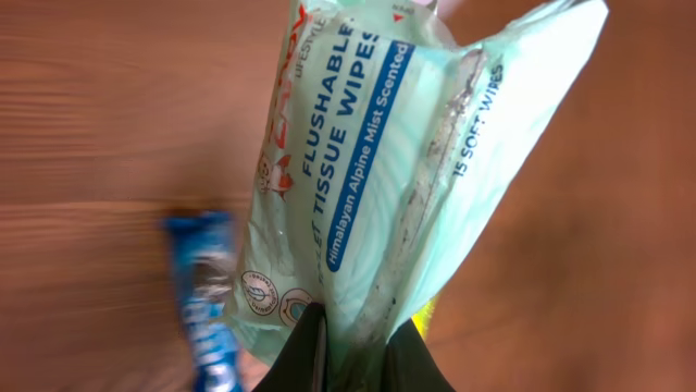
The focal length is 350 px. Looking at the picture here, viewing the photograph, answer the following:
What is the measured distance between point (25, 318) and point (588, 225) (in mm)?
672

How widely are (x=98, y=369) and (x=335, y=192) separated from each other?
14.67 inches

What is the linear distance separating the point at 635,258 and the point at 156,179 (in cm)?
67.6

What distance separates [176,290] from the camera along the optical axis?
13.51 inches

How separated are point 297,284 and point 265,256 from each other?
0.036 feet

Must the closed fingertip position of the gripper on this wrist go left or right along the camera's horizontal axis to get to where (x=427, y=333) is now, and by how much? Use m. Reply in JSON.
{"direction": "right", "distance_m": 0.097}

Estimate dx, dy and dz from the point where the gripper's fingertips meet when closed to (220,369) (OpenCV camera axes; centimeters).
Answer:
(-11.7, 12.4, 22.6)

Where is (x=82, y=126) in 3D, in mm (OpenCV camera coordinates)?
(-245, -65, 321)

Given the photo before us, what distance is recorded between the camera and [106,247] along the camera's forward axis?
325 mm

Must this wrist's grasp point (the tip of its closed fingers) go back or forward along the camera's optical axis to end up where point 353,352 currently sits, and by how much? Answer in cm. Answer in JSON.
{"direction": "back", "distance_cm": 2.8}

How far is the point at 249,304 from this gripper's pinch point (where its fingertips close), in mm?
27

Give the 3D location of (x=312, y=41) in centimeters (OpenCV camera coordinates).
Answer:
(-0.8, -3.2, 7.3)

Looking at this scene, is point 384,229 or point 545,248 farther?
point 545,248

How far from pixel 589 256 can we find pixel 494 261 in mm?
173

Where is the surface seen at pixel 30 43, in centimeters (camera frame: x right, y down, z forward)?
(-28.2, -13.7, 31.1)

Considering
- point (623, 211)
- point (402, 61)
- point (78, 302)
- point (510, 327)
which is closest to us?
point (402, 61)

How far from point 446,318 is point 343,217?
412 mm

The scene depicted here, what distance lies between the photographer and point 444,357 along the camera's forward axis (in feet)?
1.432

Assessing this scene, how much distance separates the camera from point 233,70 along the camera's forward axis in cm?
36.4

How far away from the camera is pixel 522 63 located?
67 millimetres

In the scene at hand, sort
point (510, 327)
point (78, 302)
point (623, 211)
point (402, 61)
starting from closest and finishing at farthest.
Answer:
point (402, 61), point (78, 302), point (510, 327), point (623, 211)

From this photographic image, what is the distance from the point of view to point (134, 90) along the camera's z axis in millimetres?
335

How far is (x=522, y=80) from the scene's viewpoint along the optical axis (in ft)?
0.220

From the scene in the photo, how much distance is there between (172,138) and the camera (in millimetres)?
345

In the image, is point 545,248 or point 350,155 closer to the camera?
point 350,155

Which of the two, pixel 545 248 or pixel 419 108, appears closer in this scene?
pixel 419 108

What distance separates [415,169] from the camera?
69 mm
